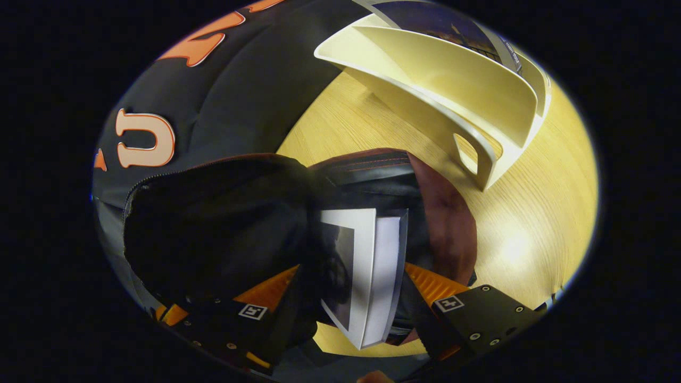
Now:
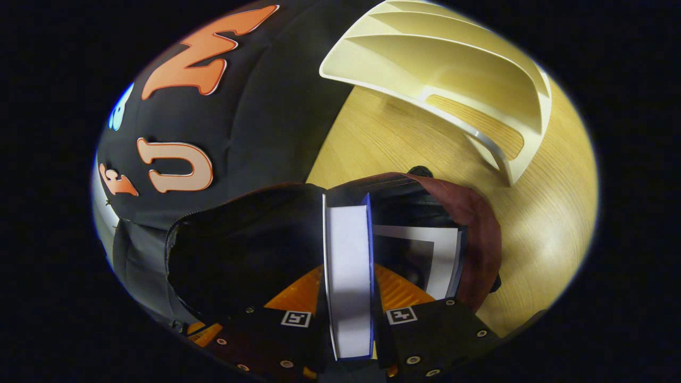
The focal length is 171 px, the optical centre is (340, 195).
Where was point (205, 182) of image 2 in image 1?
[165, 158]
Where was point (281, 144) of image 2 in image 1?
[249, 124]
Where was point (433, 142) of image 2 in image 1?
[411, 139]
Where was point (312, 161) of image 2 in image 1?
[277, 145]
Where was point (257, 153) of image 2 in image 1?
[223, 131]
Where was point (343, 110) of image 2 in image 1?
[320, 97]
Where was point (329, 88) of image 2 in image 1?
[311, 74]
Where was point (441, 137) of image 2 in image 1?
[420, 135]
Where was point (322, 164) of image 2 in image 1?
[288, 149]
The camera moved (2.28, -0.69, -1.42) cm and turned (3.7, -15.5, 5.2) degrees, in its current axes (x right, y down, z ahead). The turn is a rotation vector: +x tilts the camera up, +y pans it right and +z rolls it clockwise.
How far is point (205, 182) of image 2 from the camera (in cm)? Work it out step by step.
In image 1: (165, 158)
Lens distortion: too large to triangulate
Depth by eye ≈ 48.2 cm
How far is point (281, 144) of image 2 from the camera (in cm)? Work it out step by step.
In image 1: (249, 124)
Lens distortion: too large to triangulate
Depth by eye ≈ 51.7 cm
